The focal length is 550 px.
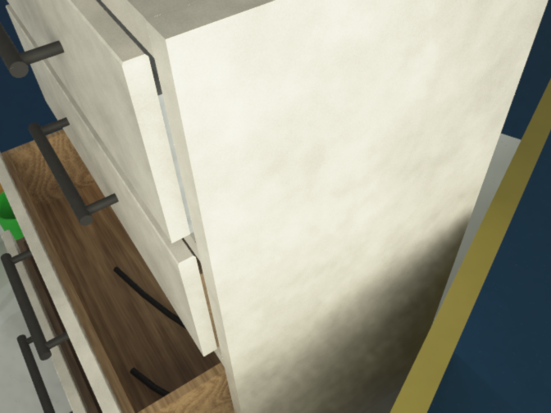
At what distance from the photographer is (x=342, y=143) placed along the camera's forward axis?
304mm

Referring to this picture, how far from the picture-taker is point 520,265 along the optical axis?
1.822m

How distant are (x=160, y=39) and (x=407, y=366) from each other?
57.0cm

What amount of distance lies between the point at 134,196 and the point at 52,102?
0.869 feet

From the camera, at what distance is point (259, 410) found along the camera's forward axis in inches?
19.15

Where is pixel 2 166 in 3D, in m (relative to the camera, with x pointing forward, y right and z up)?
(0.606, -0.302, 0.044)

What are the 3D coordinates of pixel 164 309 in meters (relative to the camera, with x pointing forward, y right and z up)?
(0.608, -0.123, -0.114)

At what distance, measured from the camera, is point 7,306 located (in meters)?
0.817

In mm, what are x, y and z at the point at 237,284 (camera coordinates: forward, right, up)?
(334, -23, -48)

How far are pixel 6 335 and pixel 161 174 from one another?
0.635 metres

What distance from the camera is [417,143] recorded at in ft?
1.148

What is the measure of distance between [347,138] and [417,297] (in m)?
0.280

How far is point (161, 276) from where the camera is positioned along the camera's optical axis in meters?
0.427

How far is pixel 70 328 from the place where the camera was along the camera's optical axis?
46.8 cm

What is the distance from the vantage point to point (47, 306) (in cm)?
67.7

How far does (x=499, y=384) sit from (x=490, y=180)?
2.789 ft

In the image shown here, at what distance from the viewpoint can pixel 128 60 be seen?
0.229m
